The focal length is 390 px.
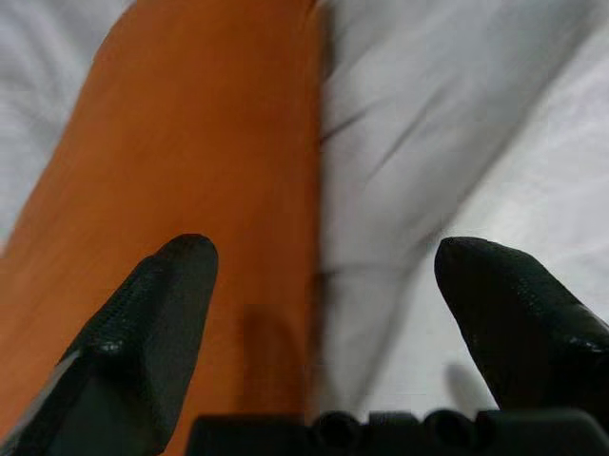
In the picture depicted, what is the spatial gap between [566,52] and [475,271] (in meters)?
0.229

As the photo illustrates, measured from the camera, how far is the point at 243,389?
132 mm

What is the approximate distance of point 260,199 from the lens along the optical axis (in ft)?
0.564

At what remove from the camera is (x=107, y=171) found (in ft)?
0.577

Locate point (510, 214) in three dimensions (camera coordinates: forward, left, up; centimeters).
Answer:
(23.3, -12.4, 0.7)

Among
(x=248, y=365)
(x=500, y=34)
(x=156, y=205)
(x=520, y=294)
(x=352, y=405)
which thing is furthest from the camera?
(x=500, y=34)

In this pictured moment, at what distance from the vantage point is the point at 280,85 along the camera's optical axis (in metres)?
0.217

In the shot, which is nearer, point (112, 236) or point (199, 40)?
point (112, 236)

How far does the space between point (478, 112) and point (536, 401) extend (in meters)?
0.193

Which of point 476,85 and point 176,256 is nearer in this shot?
point 176,256

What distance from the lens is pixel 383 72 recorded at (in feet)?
0.835

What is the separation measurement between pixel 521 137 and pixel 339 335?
0.168m

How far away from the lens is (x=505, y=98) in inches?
8.90

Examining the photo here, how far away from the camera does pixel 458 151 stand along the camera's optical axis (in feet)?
0.720

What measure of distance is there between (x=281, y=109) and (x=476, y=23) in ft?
0.447

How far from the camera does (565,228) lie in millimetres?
218

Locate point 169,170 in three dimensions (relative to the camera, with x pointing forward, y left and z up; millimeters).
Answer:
(168, 58, 24)

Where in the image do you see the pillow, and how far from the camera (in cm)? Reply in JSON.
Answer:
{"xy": [191, 161], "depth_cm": 17.1}
